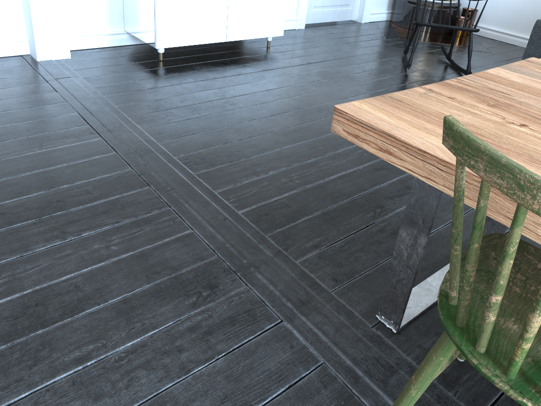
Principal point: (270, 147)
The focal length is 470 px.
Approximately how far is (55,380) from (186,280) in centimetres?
46

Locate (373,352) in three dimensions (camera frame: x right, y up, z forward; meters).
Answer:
(0.29, -0.58, 1.32)

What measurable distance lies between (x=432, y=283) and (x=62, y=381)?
116cm

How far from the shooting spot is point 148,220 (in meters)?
1.76

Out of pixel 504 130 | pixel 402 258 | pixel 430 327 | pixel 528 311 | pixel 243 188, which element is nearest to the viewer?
pixel 528 311

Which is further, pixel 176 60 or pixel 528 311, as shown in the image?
pixel 176 60

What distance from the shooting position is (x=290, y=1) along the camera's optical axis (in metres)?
4.68

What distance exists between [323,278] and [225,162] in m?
0.84

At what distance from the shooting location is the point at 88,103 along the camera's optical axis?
2.65 m

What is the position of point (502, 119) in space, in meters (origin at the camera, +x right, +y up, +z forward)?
(0.53, 0.06, 1.07)

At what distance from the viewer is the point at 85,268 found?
150cm

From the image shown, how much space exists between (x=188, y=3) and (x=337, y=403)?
9.33 feet

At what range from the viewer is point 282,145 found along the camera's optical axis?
2431mm

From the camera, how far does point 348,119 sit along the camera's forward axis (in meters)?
1.00

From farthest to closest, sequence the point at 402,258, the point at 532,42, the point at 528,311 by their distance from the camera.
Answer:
the point at 532,42, the point at 402,258, the point at 528,311

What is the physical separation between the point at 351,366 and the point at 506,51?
15.0 ft

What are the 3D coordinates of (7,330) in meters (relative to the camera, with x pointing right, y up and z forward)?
(-0.72, -0.50, 1.27)

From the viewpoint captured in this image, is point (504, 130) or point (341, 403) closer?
point (504, 130)

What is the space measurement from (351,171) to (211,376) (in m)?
1.28

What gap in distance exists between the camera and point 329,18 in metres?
5.21

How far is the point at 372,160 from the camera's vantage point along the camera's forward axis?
2374mm

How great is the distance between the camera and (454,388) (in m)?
1.24
